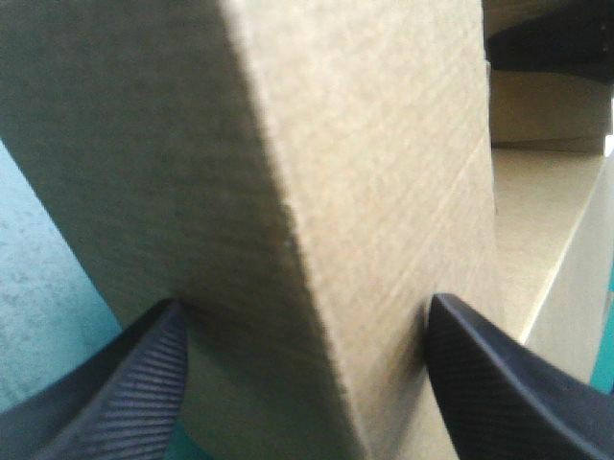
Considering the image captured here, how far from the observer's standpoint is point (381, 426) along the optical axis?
10.9 cm

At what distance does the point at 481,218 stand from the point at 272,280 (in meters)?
0.10

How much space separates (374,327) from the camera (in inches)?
3.98

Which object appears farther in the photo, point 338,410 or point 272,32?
point 338,410

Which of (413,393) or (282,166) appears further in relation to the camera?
(413,393)

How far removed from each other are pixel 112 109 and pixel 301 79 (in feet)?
0.14

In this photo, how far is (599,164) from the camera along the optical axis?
11.44 inches

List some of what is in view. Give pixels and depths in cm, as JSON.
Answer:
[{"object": "thick wall", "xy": [365, 192], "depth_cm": 9.2}]

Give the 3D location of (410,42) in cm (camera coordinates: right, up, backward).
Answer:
(2.3, 3.5, -10.3)

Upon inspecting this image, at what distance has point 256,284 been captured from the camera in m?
0.09

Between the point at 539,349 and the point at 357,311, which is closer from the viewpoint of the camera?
the point at 357,311

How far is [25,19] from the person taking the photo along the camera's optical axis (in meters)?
0.10

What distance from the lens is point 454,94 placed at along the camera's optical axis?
0.13 m

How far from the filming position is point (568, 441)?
61 millimetres

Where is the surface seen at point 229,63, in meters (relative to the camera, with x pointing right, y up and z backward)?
(-0.010, 0.019, -0.064)

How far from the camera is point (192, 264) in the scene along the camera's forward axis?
105mm

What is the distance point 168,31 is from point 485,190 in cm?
12.1

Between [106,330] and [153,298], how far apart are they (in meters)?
0.22
